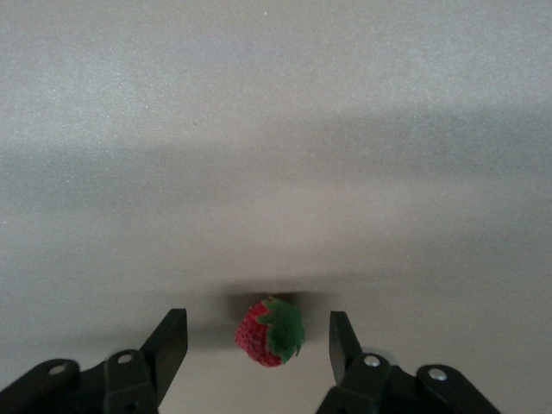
narrower than 20 mm, the strawberry? No.
